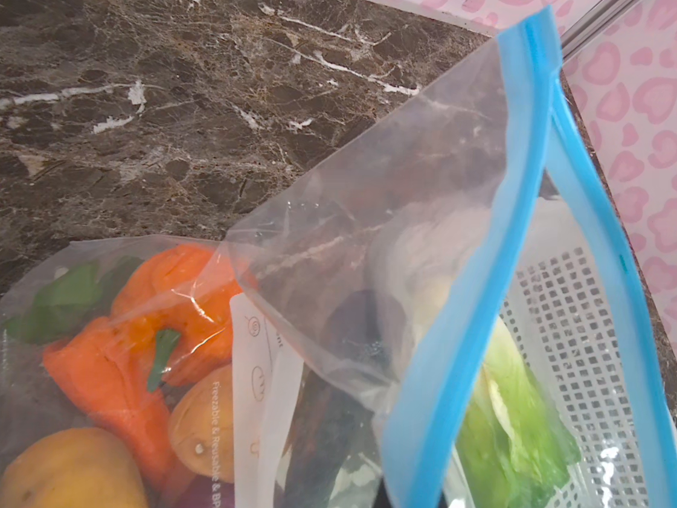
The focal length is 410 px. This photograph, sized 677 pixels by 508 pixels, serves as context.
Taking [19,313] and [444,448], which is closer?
[444,448]

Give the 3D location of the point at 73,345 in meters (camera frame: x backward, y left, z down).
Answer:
(-0.261, 0.146, 0.048)

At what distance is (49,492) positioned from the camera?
0.220m

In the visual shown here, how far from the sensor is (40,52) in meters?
0.332

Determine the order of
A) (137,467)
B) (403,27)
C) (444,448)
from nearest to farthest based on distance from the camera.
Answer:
(444,448)
(137,467)
(403,27)

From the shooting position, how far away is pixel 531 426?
0.965ft

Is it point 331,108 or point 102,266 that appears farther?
point 331,108

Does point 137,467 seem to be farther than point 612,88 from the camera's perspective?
No

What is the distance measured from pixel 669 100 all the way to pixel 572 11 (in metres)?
0.222

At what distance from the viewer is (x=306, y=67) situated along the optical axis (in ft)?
1.408

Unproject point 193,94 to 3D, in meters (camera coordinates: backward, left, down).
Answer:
(-0.370, 0.120, -0.128)

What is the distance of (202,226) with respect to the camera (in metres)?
0.340

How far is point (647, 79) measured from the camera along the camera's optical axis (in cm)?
61.6

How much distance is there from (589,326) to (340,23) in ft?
1.377

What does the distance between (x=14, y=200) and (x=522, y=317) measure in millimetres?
448

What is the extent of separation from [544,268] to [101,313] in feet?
1.306

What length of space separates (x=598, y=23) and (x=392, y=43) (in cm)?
45.2

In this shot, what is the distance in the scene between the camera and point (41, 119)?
319mm

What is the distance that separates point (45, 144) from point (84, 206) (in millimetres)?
48

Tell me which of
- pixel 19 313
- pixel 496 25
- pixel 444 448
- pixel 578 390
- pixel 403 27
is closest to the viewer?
pixel 444 448

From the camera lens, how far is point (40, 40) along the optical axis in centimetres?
33.4

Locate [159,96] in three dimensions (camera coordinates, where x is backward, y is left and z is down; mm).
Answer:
(-358, 141, -121)

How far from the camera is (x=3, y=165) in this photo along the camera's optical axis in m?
0.302
